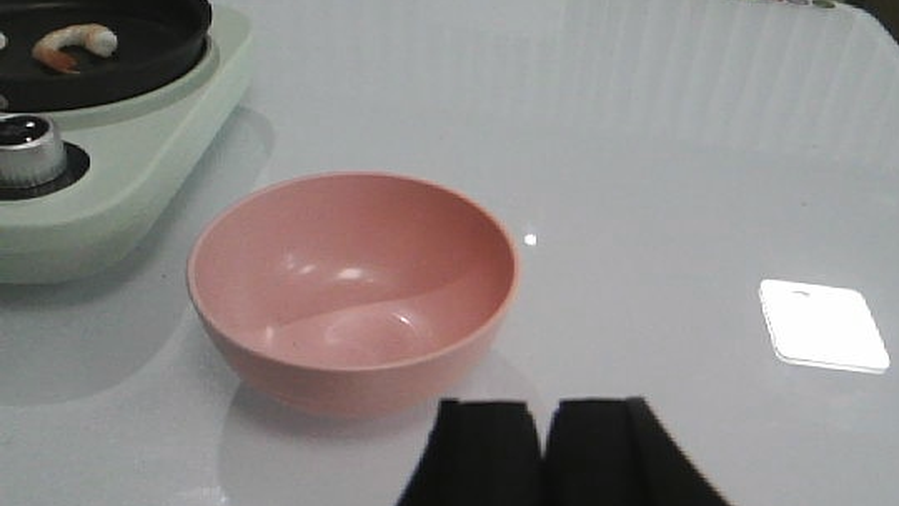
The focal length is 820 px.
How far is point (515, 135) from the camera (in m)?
0.567
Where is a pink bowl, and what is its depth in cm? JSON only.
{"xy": [353, 293], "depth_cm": 39.3}
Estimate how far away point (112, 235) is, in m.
0.364
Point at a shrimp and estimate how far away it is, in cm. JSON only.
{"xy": [97, 39], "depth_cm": 46.6}
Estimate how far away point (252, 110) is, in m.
0.547
